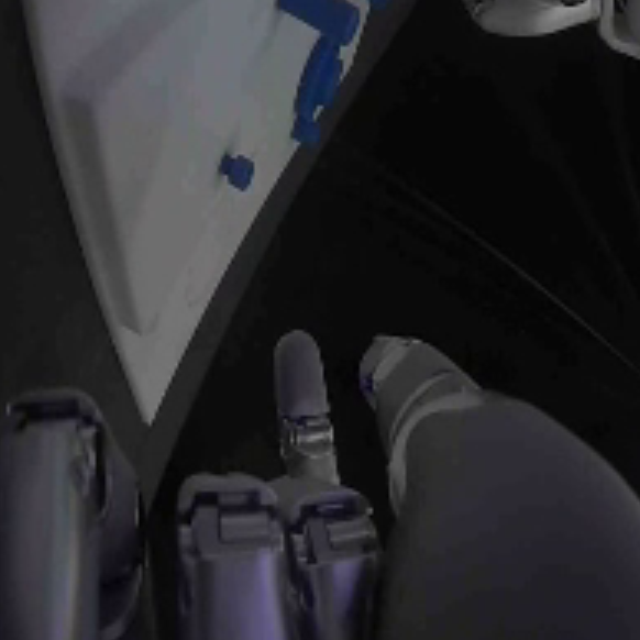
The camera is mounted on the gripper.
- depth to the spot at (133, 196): 6 inches.
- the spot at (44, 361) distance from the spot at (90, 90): 3 inches.
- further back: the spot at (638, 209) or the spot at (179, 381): The spot at (638, 209).
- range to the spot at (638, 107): 30 inches.
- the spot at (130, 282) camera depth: 6 inches.
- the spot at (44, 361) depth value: 6 inches.
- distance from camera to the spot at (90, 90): 4 inches.
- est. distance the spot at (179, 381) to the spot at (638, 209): 37 inches.
